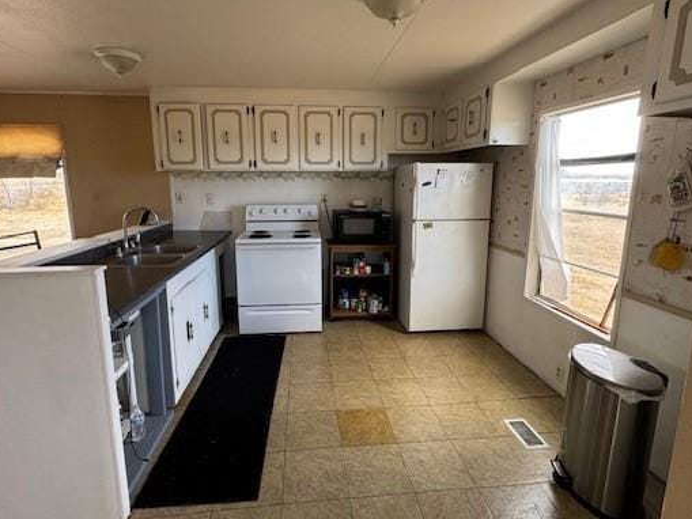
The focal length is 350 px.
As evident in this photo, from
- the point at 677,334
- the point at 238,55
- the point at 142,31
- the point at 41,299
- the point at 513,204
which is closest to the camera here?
the point at 41,299

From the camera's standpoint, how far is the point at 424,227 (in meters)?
3.01

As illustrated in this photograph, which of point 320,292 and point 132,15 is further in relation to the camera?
point 320,292

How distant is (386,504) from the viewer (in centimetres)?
160

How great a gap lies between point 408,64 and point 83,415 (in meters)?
2.79

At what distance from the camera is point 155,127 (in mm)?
3044

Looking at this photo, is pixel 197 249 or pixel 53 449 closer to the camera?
pixel 53 449

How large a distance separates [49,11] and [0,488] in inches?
84.4

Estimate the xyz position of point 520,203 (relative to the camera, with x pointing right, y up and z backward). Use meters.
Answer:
(1.33, 0.44, -2.69)

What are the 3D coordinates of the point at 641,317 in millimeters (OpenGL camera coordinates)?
(1414, -269, -1735)

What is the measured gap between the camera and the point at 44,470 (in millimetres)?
1408

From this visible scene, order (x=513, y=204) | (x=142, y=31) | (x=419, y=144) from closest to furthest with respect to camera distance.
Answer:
(x=142, y=31) → (x=513, y=204) → (x=419, y=144)

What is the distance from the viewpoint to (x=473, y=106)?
2743 millimetres

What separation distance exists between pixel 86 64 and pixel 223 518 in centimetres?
300

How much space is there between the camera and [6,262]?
4.68 feet

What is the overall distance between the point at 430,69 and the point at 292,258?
1.91 meters

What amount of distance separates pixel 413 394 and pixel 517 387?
71 centimetres

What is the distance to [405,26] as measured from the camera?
6.24 ft

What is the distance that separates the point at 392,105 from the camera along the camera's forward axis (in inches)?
129

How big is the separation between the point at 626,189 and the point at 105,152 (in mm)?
4174

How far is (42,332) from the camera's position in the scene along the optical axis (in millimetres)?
1275

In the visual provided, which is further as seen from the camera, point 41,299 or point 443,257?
point 443,257

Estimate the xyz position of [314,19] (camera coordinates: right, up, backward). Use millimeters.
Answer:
(-167, 1287, -1787)
